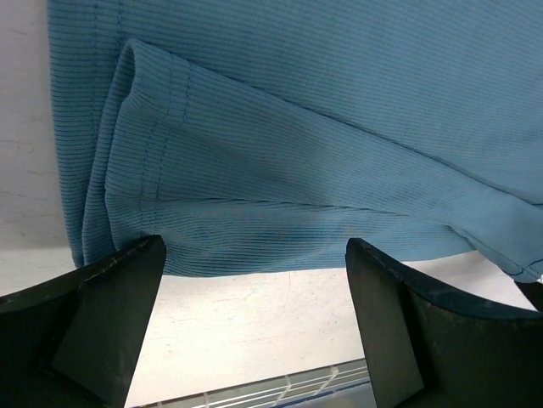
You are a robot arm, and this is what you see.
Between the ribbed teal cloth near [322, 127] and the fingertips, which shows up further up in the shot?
In the shot, the ribbed teal cloth near [322, 127] appears further up.

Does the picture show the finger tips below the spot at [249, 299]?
No.

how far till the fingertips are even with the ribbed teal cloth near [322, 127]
Estimated 2.8 centimeters.

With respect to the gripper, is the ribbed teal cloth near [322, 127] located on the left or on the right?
Hmm, right.

